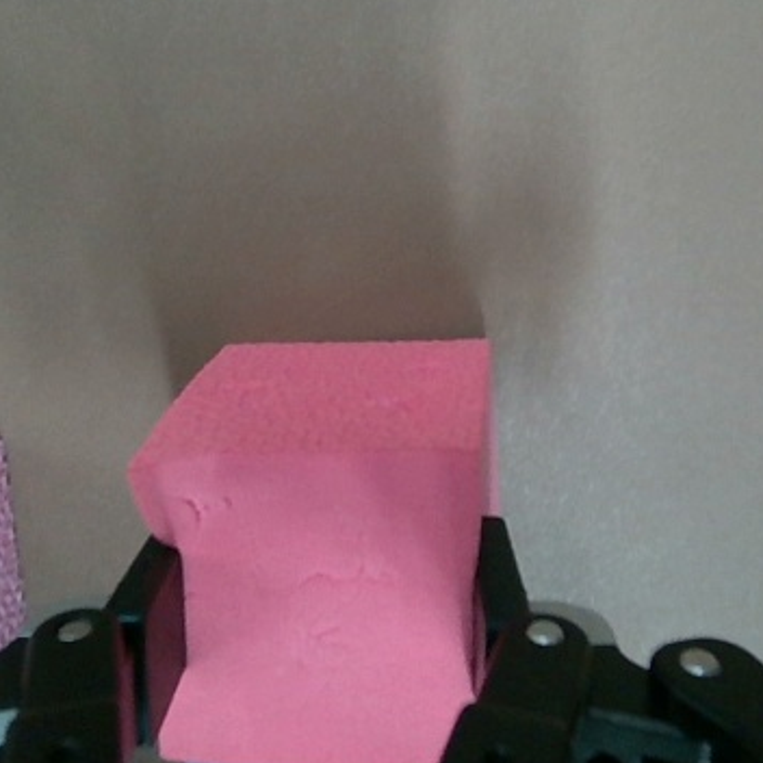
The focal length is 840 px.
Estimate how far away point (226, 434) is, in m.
0.137
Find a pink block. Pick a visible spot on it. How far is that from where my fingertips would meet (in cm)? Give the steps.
Where the fingertips would meet: pixel (331, 589), depth ≈ 16.4 cm
Pink block: pixel (313, 477), depth ≈ 12.9 cm
Forward = object depth - fingertip depth = 12.9 - 16.4 = -3.5 cm
Right of the fingertips ≈ -0.1 cm
Down from the fingertips ≈ -3.0 cm
Straight-line distance = sqrt(forward^2 + right^2 + down^2) = sqrt((-3.5)^2 + (-0.1)^2 + (-3.0)^2) = 4.6 cm
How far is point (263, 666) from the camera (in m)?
0.137
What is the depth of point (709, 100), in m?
0.174
